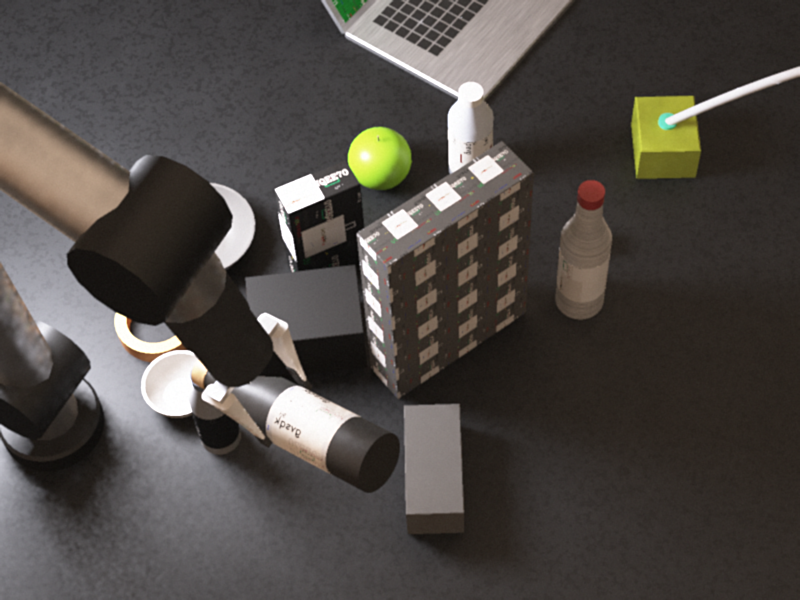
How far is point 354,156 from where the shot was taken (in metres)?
2.05

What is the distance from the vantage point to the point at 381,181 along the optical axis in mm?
2047

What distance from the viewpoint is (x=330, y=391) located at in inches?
76.29

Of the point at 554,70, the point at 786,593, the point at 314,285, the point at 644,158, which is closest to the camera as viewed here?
the point at 786,593

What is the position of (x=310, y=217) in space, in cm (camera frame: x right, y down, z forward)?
(-10.7, -9.8, 190.2)

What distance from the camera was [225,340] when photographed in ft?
4.47

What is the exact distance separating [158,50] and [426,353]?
0.65 metres

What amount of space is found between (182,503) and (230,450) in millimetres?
85

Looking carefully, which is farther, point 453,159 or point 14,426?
point 453,159

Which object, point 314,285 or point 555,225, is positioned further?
point 555,225

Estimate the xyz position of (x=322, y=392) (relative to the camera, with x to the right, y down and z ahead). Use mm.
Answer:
(-94, 112, 1937)

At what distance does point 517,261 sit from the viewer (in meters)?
1.87

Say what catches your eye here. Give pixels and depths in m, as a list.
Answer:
- box (313, 317): 1.894 m

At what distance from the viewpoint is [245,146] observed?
2.14m

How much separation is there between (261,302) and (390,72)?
1.493 ft

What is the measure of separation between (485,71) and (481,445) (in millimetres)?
562

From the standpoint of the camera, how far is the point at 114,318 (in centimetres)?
200.4

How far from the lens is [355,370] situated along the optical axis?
6.403ft
